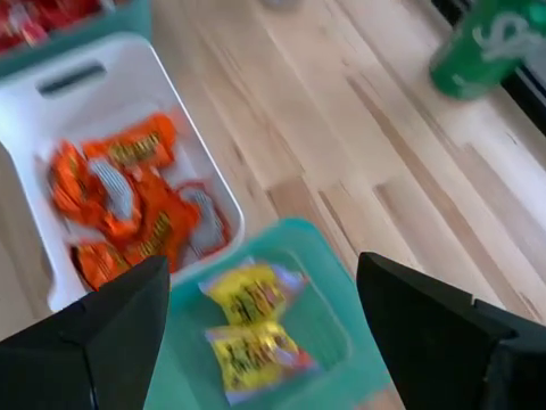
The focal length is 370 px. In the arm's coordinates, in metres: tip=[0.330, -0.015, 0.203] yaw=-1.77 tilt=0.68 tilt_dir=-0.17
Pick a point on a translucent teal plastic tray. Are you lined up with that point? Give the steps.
Translucent teal plastic tray: pixel (323, 320)
Where the gripper would land if it went straight down: (253, 305)
Offset right in the image ≈ 0.059 m
Offset up in the image ≈ -0.010 m
Image right, in the arm's axes = (cos(yaw), sin(yaw)) = (cos(-1.77), sin(-1.77)) = (-0.198, -0.980)
Image up, in the arm's axes = (-sin(yaw), cos(yaw)) = (0.980, -0.198)
Move = offset right × image right + offset up × image up = 0.059 × (-0.198, -0.980) + (-0.010) × (0.980, -0.198) = (-0.021, -0.056) m
New position = tip + move = (0.330, -0.015) + (-0.021, -0.056) = (0.309, -0.071) m
Length of the move = √((-0.021)² + (-0.056)²) = 0.060 m
Lined up (within 0.02 m)? 0.060 ≥ 0.02, so no
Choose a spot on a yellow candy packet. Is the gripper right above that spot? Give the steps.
Yellow candy packet: pixel (261, 357)
Where the gripper would land if it went straight down: (253, 305)
Offset right in the image ≈ 0.006 m
Offset up in the image ≈ -0.038 m
Image right, in the arm's axes = (cos(yaw), sin(yaw)) = (cos(-1.77), sin(-1.77)) = (-0.198, -0.980)
Image up, in the arm's axes = (-sin(yaw), cos(yaw)) = (0.980, -0.198)
Move = offset right × image right + offset up × image up = 0.006 × (-0.198, -0.980) + (-0.038) × (0.980, -0.198) = (-0.038, 0.002) m
New position = tip + move = (0.330, -0.015) + (-0.038, 0.002) = (0.292, -0.013) m
Length of the move = √((-0.038)² + 0.002²) = 0.038 m
Lined up (within 0.02 m)? 0.038 ≥ 0.02, so no
